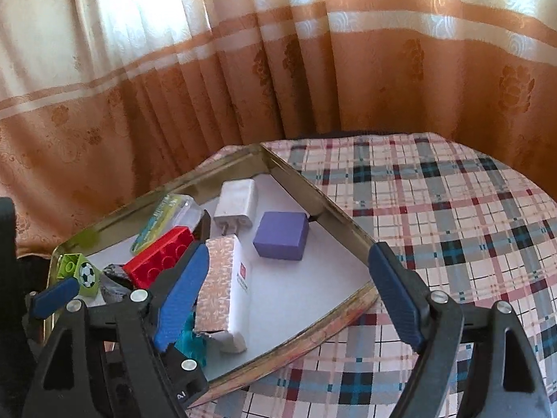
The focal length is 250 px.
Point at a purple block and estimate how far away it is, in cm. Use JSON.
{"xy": [281, 236], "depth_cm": 19.9}
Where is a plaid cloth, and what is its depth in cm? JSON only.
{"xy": [482, 234], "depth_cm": 17.6}
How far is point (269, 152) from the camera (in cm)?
25.8
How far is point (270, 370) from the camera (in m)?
0.132
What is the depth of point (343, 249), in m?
0.197
